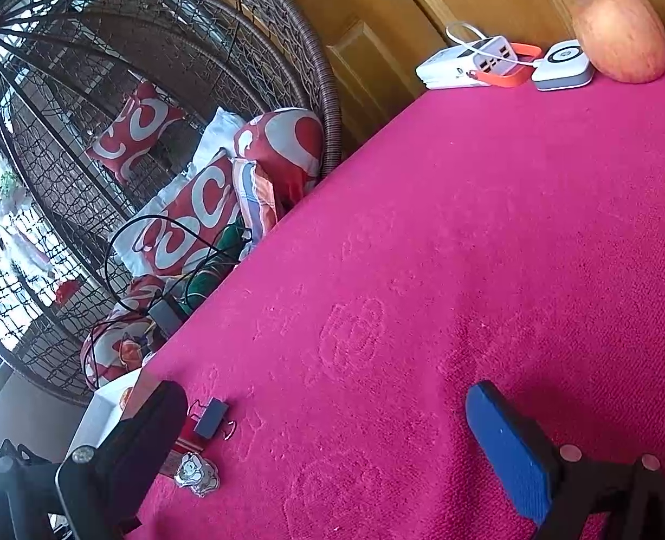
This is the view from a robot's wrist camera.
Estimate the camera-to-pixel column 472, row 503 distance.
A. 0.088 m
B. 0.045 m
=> A.
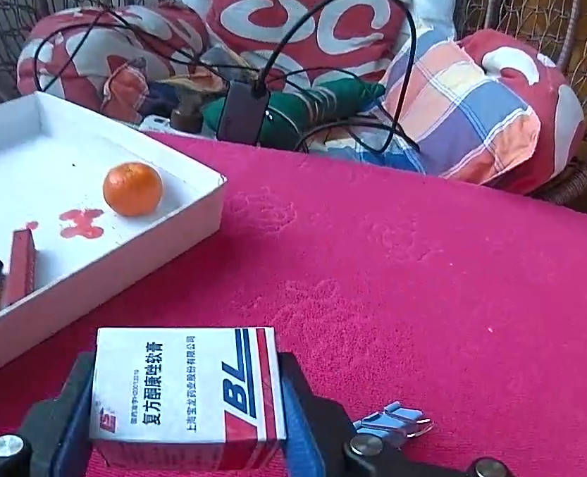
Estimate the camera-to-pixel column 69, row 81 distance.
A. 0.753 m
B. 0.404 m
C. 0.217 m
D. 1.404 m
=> B.
